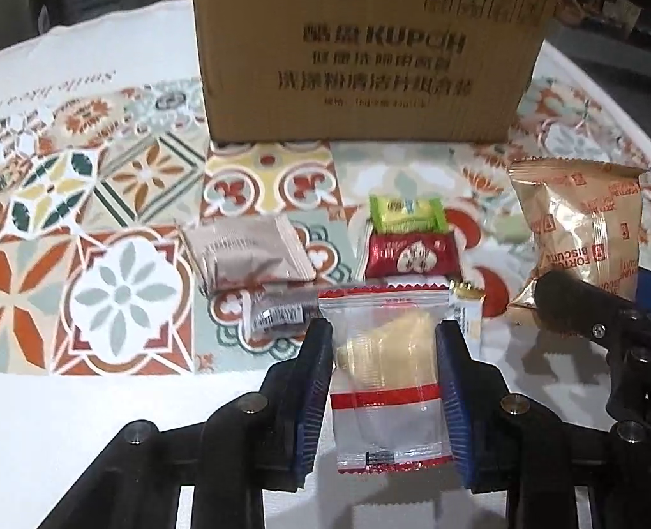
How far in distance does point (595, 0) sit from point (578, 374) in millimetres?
2761

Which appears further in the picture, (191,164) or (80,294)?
(191,164)

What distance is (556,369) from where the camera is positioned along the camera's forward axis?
181mm

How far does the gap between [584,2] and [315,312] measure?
2724 millimetres

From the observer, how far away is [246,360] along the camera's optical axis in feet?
0.614

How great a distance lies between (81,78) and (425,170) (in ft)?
1.315

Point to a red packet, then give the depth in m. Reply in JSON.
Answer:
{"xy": [413, 258], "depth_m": 0.202}

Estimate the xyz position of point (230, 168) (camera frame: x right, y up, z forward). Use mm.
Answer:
(-68, 66, 264)

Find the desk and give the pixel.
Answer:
[69, 468]

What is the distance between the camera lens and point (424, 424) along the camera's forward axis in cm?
11.2

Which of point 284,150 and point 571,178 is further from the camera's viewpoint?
point 284,150

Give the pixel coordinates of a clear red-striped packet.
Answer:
(389,392)

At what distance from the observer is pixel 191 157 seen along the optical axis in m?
0.272

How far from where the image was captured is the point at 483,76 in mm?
231

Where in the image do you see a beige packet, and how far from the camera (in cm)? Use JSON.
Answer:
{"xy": [248, 251], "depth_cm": 19.5}

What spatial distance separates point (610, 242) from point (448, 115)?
6.67 inches

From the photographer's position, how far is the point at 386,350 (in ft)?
0.402

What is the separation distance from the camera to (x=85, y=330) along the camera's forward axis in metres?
0.191

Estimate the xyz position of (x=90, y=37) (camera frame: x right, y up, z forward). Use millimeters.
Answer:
(-367, 320, 435)

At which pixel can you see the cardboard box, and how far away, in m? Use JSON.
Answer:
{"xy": [363, 41], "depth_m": 0.210}

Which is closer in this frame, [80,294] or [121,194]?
[80,294]

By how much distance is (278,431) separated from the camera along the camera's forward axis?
0.078 metres
